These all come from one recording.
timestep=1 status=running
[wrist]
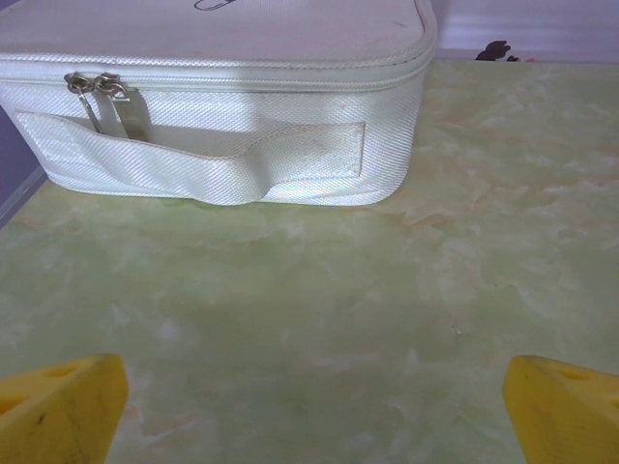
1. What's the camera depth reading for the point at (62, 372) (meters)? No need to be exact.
0.08 m.
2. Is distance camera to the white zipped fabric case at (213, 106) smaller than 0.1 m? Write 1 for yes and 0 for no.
0
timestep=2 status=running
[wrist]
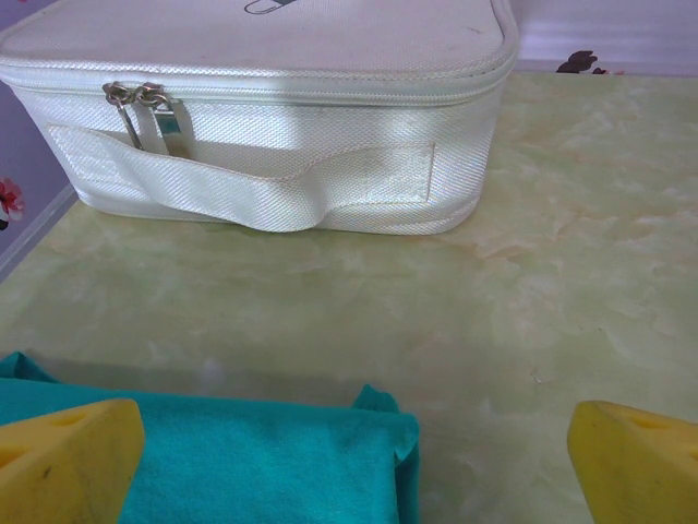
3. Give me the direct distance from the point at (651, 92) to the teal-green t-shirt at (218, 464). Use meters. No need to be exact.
0.40 m.
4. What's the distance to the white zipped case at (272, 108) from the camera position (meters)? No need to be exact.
0.18 m.
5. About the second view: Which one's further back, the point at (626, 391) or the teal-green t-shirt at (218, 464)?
The point at (626, 391).
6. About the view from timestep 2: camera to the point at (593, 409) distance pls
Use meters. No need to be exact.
0.09 m.
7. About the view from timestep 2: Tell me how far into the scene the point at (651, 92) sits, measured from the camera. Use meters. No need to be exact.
0.34 m.
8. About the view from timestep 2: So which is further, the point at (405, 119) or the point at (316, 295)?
The point at (316, 295).
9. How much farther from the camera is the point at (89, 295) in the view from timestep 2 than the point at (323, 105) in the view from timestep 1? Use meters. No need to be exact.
0.04 m.
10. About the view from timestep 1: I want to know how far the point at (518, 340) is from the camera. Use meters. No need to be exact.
0.18 m.
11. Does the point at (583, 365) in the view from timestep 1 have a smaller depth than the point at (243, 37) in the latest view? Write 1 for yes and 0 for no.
1
